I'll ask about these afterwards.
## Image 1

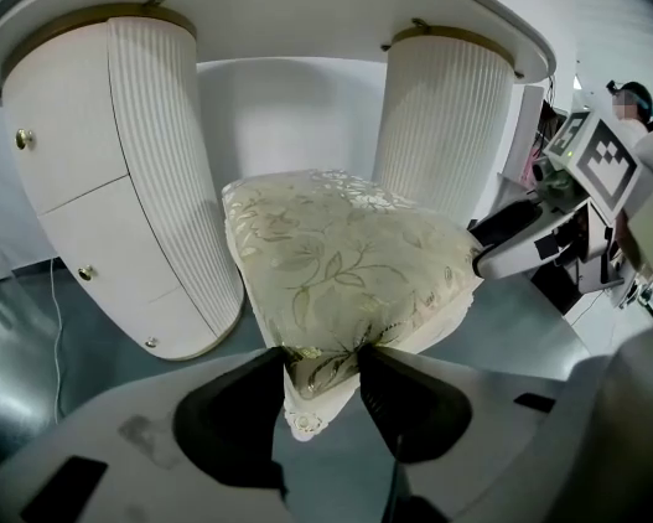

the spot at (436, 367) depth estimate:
2.5 inches.
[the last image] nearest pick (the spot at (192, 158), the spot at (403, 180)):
The spot at (192, 158).
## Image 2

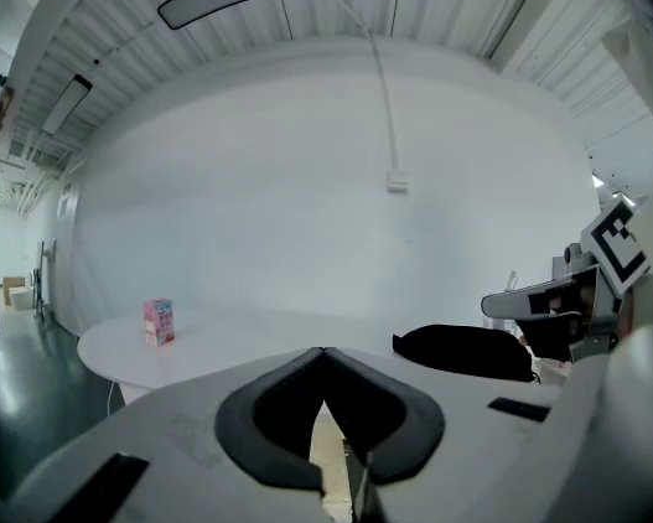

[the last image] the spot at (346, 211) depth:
30.3 inches.
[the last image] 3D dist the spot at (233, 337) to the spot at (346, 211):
24.6 inches.
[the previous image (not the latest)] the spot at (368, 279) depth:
4.5 inches.
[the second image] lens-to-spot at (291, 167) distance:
31.1 inches.
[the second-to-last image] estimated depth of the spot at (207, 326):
15.8 inches.
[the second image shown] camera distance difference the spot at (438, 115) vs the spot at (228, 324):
7.6 inches.
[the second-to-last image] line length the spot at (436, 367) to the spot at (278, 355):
2.8 inches.
